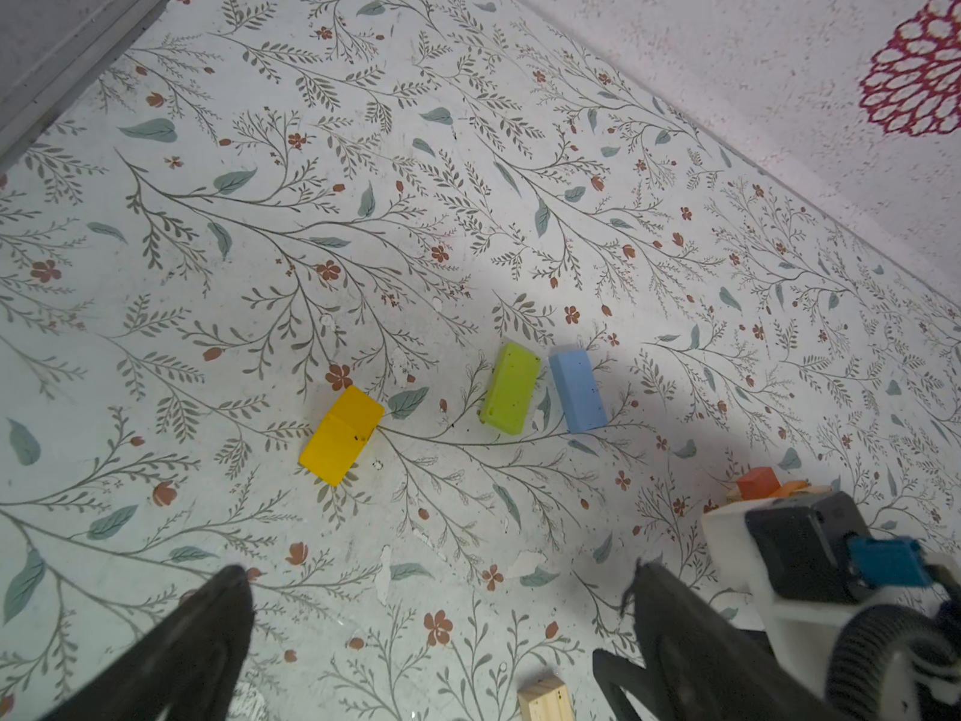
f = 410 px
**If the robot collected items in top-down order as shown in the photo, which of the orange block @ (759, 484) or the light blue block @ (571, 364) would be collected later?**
the orange block

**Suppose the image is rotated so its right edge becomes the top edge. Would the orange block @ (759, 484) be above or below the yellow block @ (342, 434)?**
above

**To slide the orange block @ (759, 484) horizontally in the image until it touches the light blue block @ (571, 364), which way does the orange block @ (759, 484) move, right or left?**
left

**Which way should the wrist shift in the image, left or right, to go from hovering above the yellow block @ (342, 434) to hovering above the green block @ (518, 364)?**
right

